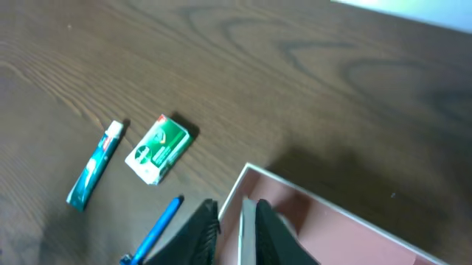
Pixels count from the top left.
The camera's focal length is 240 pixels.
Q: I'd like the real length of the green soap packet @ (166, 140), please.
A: ~89 mm
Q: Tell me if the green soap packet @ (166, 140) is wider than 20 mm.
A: yes
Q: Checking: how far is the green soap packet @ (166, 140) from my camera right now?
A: ~332 mm
